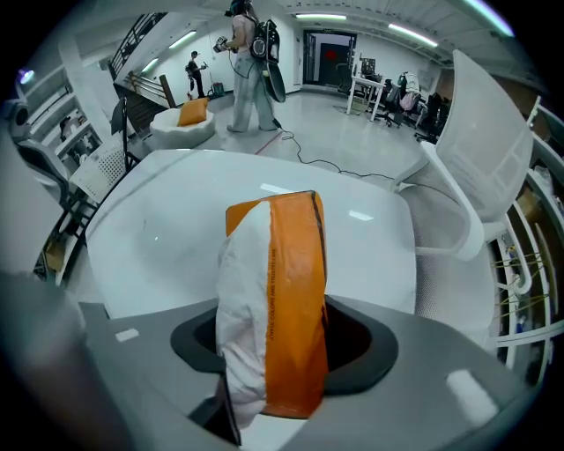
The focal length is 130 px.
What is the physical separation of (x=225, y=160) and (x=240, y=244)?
320mm

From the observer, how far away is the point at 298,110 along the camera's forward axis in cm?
193.3

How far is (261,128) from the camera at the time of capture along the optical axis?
55.49 inches

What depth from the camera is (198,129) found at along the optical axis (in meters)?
1.190

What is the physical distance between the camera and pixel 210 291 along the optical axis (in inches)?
6.31

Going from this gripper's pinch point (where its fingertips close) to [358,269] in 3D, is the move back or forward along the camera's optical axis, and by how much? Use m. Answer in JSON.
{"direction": "forward", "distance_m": 0.063}

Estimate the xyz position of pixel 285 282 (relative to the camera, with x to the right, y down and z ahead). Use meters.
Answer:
(0.002, 0.031, 0.074)

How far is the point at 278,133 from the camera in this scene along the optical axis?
1352 mm

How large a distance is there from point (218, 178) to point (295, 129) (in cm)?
160.5

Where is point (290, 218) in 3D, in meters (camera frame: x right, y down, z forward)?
(0.006, -0.008, 0.096)

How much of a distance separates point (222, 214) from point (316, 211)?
181 millimetres

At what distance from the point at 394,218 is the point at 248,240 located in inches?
10.53

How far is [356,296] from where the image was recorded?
151 millimetres

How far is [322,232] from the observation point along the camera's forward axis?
0.096 meters

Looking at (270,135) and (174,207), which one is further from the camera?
(270,135)

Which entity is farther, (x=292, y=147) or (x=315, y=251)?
(x=292, y=147)

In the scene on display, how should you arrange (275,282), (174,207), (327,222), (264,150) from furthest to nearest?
(264,150)
(174,207)
(327,222)
(275,282)

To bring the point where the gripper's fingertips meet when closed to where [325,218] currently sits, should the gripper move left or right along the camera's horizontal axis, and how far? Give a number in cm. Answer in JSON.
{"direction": "right", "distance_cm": 7.8}

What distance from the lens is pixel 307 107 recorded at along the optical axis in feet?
6.904

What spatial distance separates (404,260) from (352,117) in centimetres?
287.7

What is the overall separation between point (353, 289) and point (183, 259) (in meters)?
0.257

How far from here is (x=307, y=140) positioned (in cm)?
123.6

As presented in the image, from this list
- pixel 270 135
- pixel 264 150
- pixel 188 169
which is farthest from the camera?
pixel 270 135

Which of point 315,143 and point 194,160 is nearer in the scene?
point 194,160

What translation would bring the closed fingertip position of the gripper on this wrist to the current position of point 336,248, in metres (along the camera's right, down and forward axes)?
(0.086, -0.025, 0.079)

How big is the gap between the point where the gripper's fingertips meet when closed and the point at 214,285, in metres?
0.106

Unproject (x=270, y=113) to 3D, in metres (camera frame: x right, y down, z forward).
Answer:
(-0.134, -1.378, 1.274)
